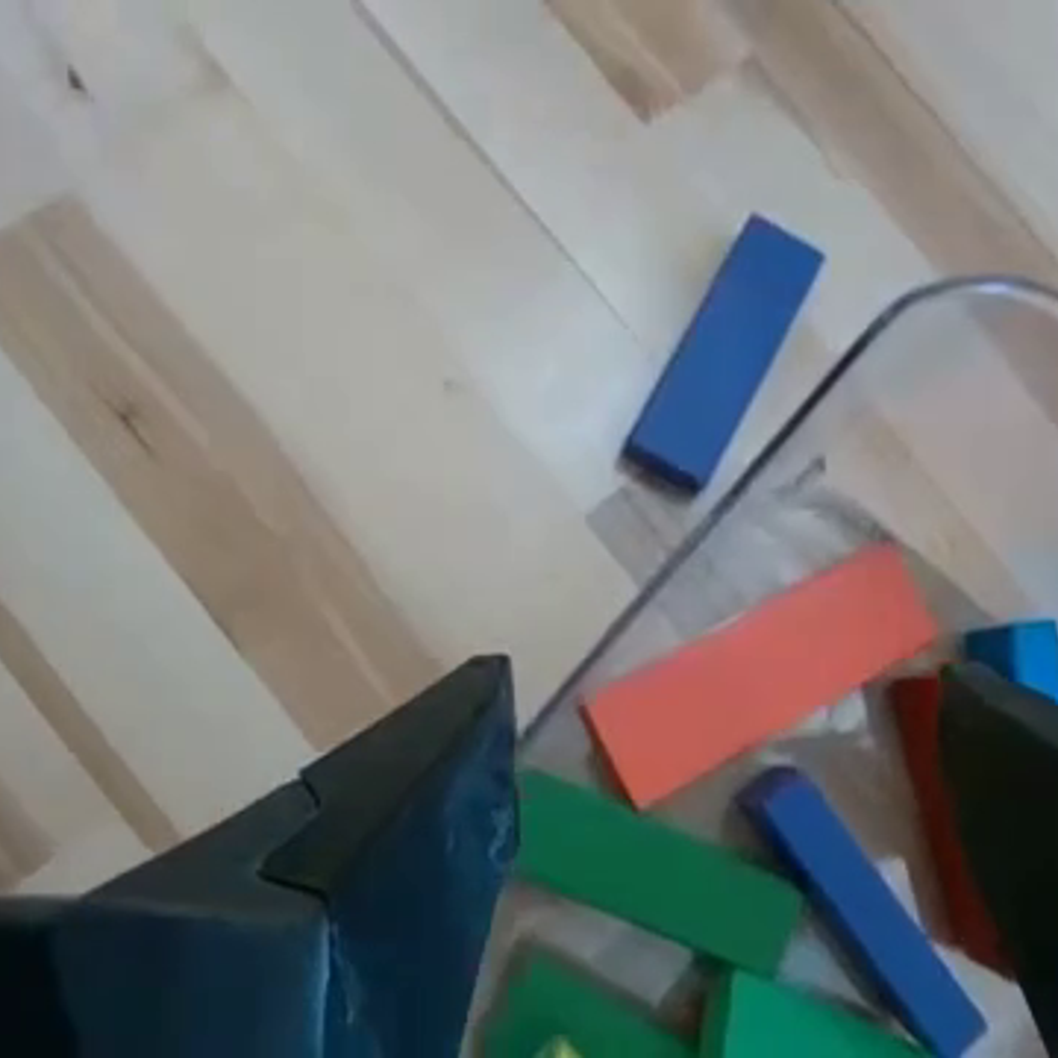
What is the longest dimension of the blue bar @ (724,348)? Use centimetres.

7.9 centimetres

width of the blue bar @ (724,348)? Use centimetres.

2.5 centimetres

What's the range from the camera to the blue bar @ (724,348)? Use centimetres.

25.6 centimetres

